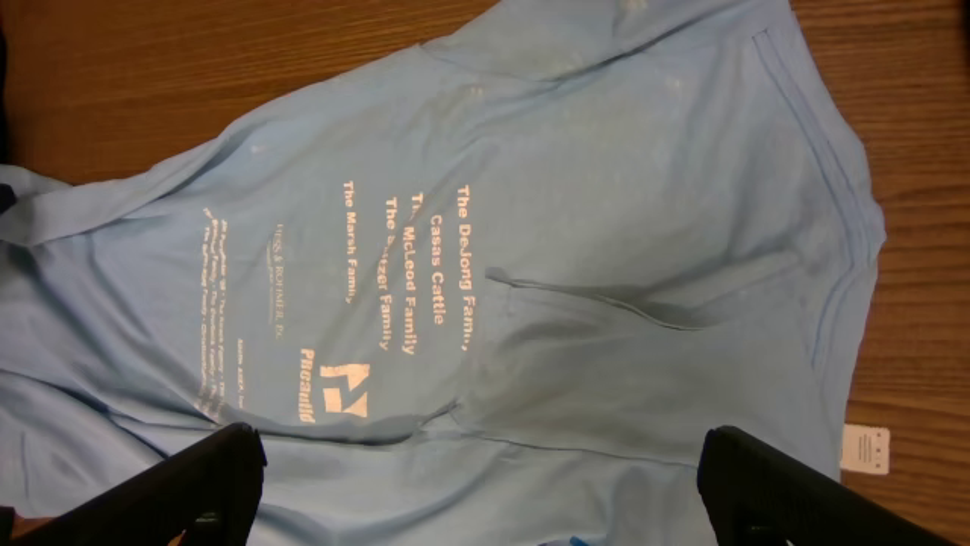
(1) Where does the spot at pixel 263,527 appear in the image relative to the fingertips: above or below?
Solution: below
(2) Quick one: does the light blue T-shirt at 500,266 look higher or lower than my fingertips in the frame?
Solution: higher
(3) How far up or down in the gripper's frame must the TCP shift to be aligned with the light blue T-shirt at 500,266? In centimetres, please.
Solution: down 6.3 centimetres
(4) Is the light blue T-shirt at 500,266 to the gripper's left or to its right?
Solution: right
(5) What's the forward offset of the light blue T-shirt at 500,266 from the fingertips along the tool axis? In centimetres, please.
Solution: 22.9 centimetres
